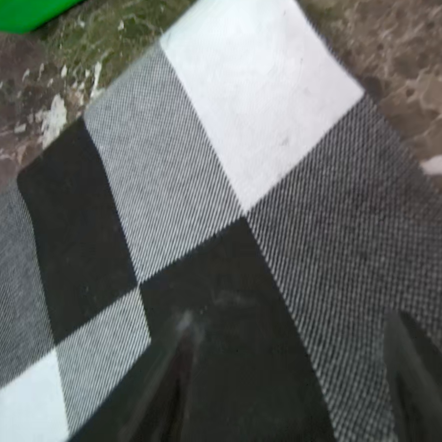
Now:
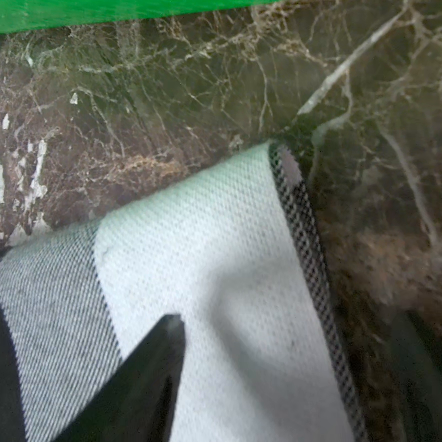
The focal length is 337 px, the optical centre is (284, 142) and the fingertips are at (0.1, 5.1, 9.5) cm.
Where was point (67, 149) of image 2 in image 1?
[119, 56]
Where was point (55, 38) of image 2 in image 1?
[101, 0]
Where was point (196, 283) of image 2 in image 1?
[228, 21]
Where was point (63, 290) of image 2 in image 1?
[141, 81]
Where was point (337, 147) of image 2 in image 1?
out of view
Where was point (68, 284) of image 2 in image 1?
[145, 75]
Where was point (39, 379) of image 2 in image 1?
[124, 161]
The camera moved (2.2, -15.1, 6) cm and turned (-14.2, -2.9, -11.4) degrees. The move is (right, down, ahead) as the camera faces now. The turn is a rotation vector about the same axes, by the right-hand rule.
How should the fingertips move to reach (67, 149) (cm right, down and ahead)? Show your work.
Same point in image 1: (119, 56)
Lens distortion: small
Corrected for the turn = (119, 56) rotated by (14.2, 2.9, 11.4) degrees = (153, -71)
Parallax in y = -71 − 149 = -220 px
Pixels from centre = -71 − 142 = -213 px
Depth = (focal length × move down − pixels from centre × move ahead) ÷ parallax = (337 × (-15.1) − (-213) × 6) ÷ (-220) = (-5088.7 − (-1278)) ÷ (-220) = -3810.7 ÷ (-220) = 17.3 cm
Right of the camera = (x − centre x) × depth ÷ focal length = (67 − 284) × 17.3 ÷ 337 = -11.1 cm
Down from the camera = (y − centre y) × depth ÷ focal length = (149 − 142) × 17.3 ÷ 337 = 0.4 cm
From the fingertips = (right, down, depth) − fingertips = (-11.1, 0.4, 17.3) − (0.1, 5.1, 9.5) = (-11.2, -4.7, 7.8) cm
Between the fingers? no
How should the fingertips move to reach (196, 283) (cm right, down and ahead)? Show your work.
Same point in image 1: (228, 21)
Lens distortion: small
Corrected for the turn = (228, 21) rotated by (14.2, 2.9, 11.4) degrees = (276, -92)
Parallax in y = -92 − 283 = -375 px
Pixels from centre = -92 − 142 = -234 px
Depth = (focal length × move down − pixels from centre × move ahead) ÷ parallax = (337 × (-15.1) − (-234) × 6) ÷ (-375) = (-5088.7 − (-1404)) ÷ (-375) = -3684.7 ÷ (-375) = 9.8 cm
Right of the camera ≈ -2.6 cm
Down from the camera ≈ 3.8 cm
From the fingertips = (right, down, depth) − fingertips = (-2.6, 3.8, 9.8) − (0.1, 5.1, 9.5) = (-2.7, -1.3, 0.3) cm
Between the fingers? maybe
